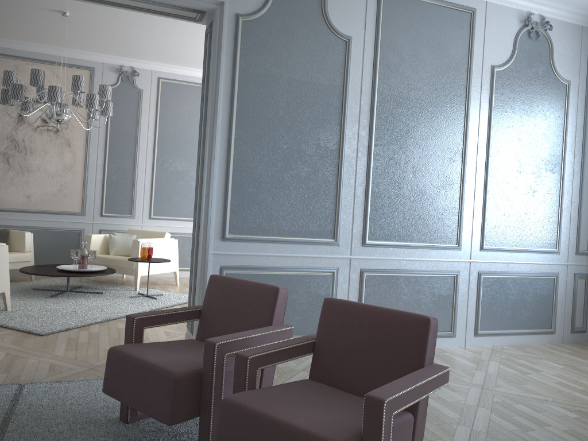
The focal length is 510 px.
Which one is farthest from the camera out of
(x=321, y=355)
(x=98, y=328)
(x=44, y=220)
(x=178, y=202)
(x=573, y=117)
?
(x=178, y=202)

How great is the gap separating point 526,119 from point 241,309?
301 cm

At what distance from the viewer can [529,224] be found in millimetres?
4105

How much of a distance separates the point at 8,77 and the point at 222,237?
2862 mm

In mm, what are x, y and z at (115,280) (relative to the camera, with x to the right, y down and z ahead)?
(-2132, 824, 6089)

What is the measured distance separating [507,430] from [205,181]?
2.13 meters

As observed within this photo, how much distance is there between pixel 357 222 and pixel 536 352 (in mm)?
1750

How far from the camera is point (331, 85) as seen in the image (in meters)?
3.47

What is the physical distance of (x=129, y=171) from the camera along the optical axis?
6.48 m

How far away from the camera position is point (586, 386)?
310cm

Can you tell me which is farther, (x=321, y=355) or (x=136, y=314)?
(x=136, y=314)

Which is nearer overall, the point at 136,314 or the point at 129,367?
the point at 129,367

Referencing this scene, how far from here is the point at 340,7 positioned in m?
3.48

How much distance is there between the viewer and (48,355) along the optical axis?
3057 millimetres

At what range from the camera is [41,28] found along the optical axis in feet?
17.9

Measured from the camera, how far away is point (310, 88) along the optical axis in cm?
341

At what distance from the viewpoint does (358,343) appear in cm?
184

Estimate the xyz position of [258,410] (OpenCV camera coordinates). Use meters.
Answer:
(-0.10, 0.58, 1.50)

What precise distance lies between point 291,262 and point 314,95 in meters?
1.13

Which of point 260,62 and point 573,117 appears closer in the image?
point 260,62

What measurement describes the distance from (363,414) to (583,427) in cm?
168

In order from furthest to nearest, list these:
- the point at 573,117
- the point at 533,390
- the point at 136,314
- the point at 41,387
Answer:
the point at 573,117 > the point at 533,390 > the point at 41,387 > the point at 136,314

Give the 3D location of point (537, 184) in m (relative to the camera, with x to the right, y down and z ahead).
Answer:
(1.97, -0.22, 4.13)
